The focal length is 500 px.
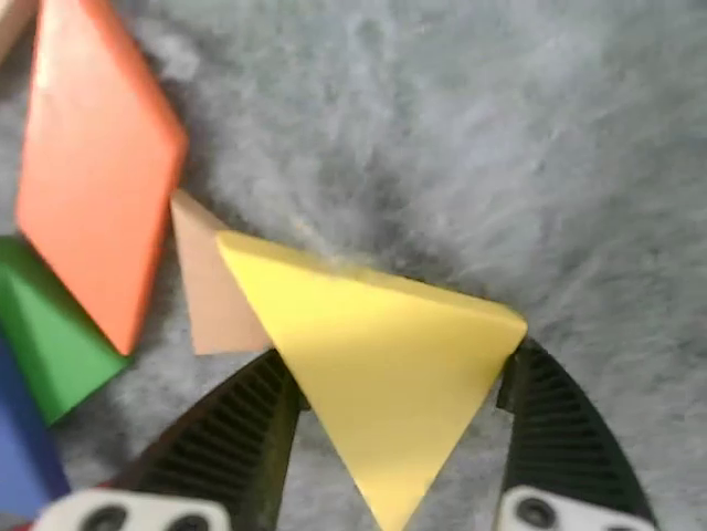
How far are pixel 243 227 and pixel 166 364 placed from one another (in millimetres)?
39

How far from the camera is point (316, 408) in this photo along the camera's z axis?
0.375ft

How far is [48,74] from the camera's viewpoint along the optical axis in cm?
8.4

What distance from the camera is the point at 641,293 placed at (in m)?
0.114

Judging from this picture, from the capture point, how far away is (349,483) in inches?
5.17

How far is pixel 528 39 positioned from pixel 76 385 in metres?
0.115

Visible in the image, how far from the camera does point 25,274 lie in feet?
0.331

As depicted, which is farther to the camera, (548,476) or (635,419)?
(635,419)

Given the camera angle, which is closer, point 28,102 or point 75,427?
point 28,102

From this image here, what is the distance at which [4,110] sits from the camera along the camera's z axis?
91 millimetres

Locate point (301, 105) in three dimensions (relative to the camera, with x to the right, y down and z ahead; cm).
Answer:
(-1.2, -3.0, 9.4)

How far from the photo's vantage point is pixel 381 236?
105 mm

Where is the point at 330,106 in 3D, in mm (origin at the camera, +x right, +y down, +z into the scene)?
(-6, -30, 94)

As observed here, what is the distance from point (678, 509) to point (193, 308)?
144mm

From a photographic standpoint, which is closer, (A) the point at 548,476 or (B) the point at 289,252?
(A) the point at 548,476

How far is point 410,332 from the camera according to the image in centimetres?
10.7

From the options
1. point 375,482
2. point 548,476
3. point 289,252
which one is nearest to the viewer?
point 548,476

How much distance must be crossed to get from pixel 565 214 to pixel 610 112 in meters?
0.021

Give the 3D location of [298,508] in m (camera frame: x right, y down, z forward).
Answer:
(-0.017, 0.065, 0.133)

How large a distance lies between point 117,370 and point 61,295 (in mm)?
20

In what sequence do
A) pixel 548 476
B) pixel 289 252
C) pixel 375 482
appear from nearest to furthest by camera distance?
pixel 548 476 → pixel 289 252 → pixel 375 482

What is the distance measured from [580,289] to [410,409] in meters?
0.047

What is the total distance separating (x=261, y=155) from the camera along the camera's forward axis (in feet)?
0.318
